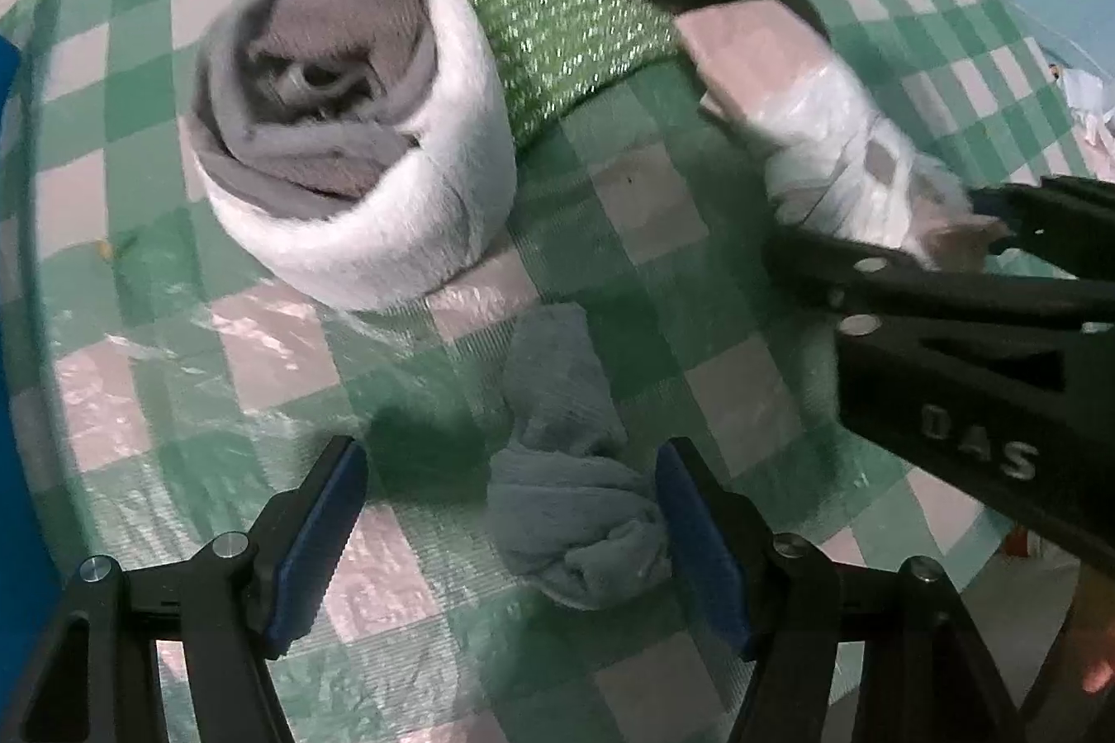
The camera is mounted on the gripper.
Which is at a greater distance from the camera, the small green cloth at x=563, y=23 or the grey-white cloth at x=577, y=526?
The small green cloth.
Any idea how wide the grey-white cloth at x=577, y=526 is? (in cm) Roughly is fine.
3cm.
